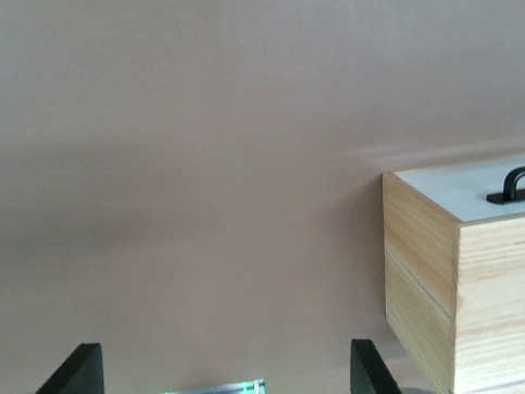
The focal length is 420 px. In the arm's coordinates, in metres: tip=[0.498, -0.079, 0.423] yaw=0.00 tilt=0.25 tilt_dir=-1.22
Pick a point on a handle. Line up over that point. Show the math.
Handle: at (509, 195)
Going straight down, the gripper lands at: (219, 136)
Gap right in the image: about 0.313 m
Gap up in the image: about -0.045 m
Image right, in the arm's axes = (cos(yaw), sin(yaw)) = (cos(0.00), sin(0.00)) = (1.000, 0.000)
Image up, in the arm's axes = (-sin(yaw), cos(yaw)) = (0.000, 1.000)
Move = gap right * image right + gap up * image up = 0.313 * (1.000, 0.000) + (-0.045) * (0.000, 1.000) = (0.313, -0.045) m
Goal = tip + move = (0.498, -0.079) + (0.313, -0.045) = (0.811, -0.124) m
Length of the move = sqrt(0.313^2 + (-0.045)^2) = 0.316 m
Lined up already (within 0.02 m)? 0.316 >= 0.02, so no
